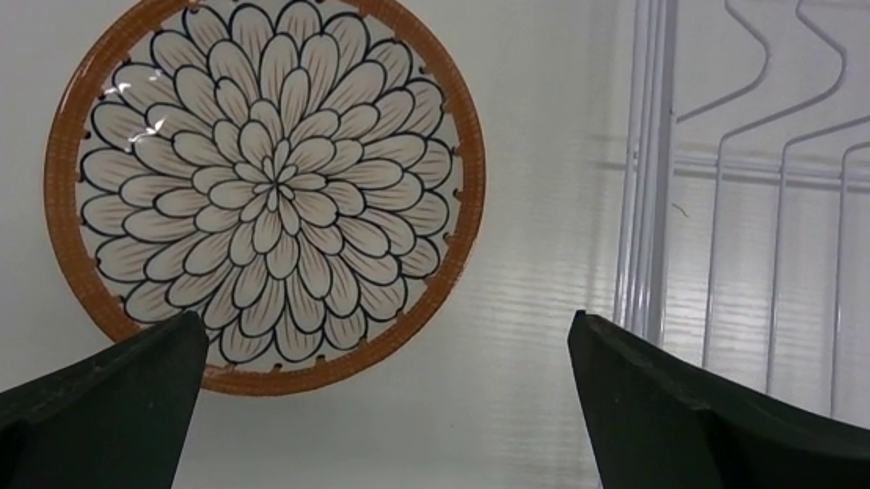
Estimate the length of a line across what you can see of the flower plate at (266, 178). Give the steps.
Physical span: about 20.6 cm
Edges: (72, 77), (460, 274)
Span in pixels = sqrt((460 - 72)^2 + (274 - 77)^2) = 435 px
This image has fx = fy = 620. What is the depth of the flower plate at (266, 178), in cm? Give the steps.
Depth = focal length * physical span / span in pixels = 620 * 20.6 / 435 = 29.4 cm
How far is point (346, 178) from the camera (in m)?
0.31
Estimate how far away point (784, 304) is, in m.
0.31
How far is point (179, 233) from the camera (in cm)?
30.8
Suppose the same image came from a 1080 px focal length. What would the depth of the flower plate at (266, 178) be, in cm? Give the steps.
Depth = focal length * physical span / span in pixels = 1080 * 20.6 / 435 = 51.1 cm
